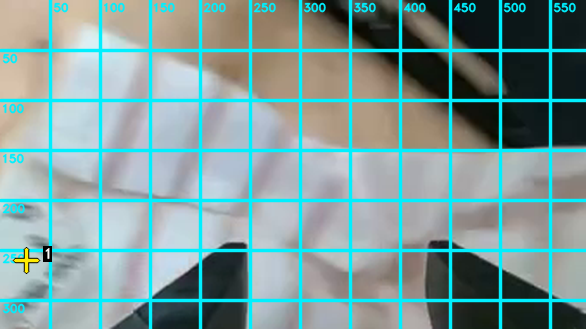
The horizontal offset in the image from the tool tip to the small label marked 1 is 10 centimetres left.
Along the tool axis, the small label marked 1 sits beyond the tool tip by 8 centimetres.
